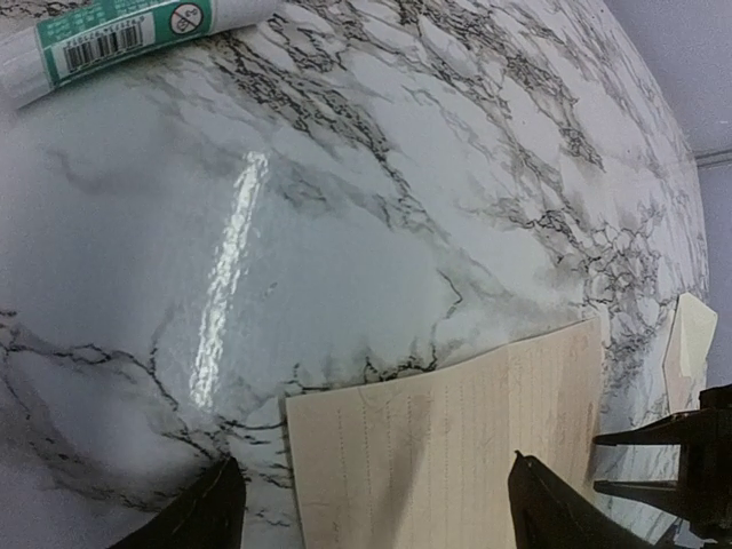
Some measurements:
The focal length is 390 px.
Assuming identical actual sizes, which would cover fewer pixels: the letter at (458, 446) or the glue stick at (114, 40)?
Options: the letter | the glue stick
the letter
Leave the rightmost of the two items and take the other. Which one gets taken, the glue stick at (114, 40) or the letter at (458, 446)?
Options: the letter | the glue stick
the glue stick
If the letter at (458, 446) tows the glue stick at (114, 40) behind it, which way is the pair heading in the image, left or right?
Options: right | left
right
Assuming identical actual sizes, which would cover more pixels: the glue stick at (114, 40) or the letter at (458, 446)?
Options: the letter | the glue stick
the glue stick
